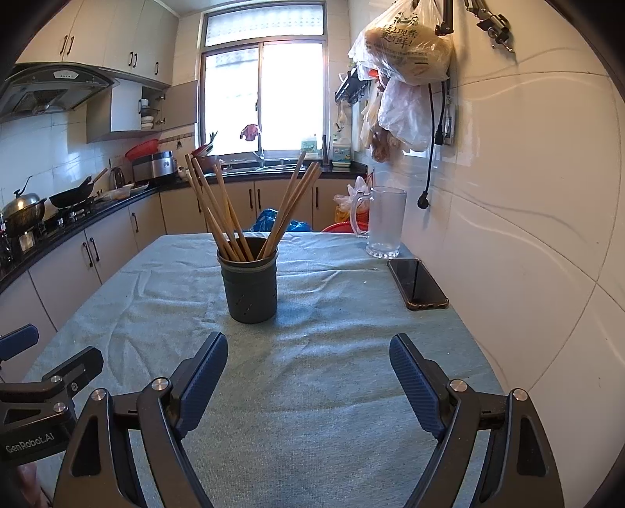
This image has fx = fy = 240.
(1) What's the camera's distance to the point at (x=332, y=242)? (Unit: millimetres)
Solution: The depth is 593 mm.
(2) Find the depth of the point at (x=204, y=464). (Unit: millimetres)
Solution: I'd say 148 mm.
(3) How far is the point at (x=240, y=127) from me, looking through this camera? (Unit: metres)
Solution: Somewhere near 1.778 m.
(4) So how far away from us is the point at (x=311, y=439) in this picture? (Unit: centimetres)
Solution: Looks like 18.3 cm.
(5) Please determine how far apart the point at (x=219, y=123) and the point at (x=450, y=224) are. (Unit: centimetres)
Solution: Around 205.2 cm, point to point.
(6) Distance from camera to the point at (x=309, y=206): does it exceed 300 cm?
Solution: No.
